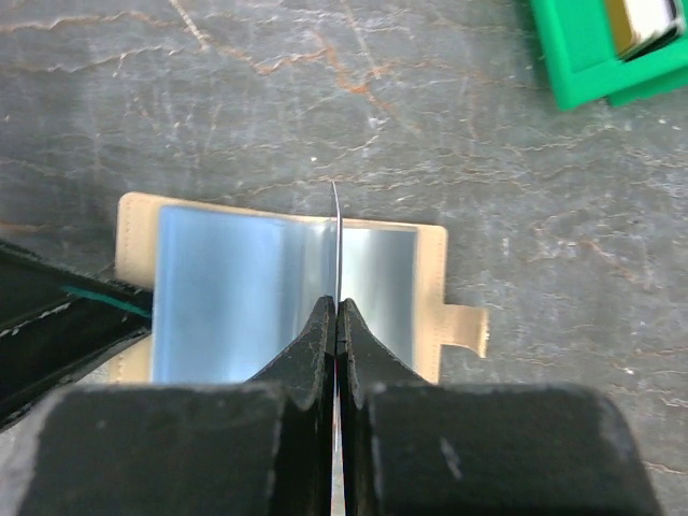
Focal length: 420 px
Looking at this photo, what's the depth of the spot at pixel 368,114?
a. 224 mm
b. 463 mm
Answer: a. 224 mm
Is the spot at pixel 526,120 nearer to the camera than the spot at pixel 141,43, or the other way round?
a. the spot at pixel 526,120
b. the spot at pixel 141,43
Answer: b. the spot at pixel 141,43
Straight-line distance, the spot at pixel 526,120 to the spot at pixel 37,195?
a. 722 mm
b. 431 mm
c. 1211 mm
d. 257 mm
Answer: d. 257 mm
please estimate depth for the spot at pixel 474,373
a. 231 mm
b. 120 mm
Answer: a. 231 mm
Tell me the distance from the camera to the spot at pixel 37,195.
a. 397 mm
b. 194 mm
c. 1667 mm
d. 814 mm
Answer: b. 194 mm
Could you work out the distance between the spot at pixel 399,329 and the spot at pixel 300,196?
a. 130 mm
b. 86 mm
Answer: b. 86 mm
